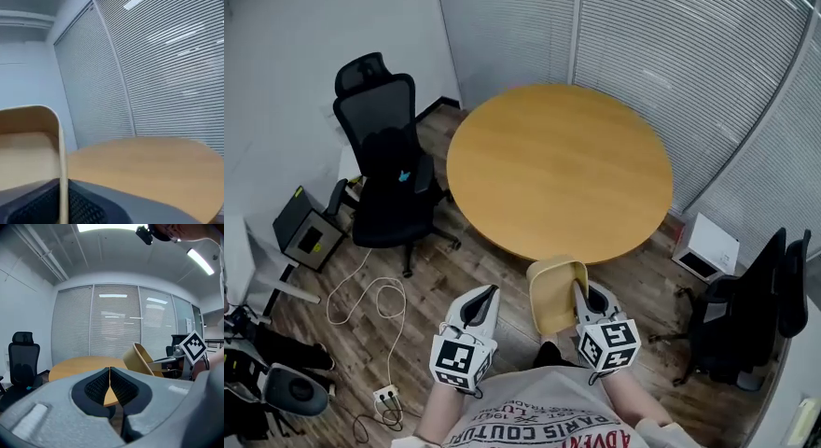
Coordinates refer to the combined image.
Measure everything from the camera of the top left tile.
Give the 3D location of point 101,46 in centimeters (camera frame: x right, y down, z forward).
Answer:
(-8.3, -76.1, 139.9)

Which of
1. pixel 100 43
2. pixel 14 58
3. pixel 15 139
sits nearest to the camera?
pixel 15 139

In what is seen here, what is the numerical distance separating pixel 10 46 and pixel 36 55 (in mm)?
510

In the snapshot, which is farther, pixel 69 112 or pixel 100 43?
pixel 69 112

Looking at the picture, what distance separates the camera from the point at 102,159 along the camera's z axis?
780 mm

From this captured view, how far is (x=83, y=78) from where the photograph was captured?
5.521 ft

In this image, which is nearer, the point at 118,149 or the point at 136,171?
the point at 136,171

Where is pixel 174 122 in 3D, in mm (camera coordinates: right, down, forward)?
(545, 81, 1103)

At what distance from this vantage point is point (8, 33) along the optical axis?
5.005ft

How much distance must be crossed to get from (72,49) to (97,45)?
516 millimetres

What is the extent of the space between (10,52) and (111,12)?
1731mm

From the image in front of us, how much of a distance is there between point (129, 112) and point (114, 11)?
108.6 centimetres

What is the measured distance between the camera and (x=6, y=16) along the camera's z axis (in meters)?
1.17

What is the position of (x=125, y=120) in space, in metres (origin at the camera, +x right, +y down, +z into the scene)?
(0.148, 0.093, 1.408)

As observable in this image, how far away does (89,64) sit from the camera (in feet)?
5.14

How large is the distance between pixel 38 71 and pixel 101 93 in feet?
4.16

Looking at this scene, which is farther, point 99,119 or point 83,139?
point 83,139

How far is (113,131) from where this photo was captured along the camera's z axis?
153.5 centimetres

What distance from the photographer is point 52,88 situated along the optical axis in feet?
6.48

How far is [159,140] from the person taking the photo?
0.97 metres

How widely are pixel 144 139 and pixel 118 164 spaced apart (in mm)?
457

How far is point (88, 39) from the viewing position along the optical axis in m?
1.49

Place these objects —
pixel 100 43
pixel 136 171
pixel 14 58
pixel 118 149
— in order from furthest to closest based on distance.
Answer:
pixel 14 58
pixel 100 43
pixel 118 149
pixel 136 171
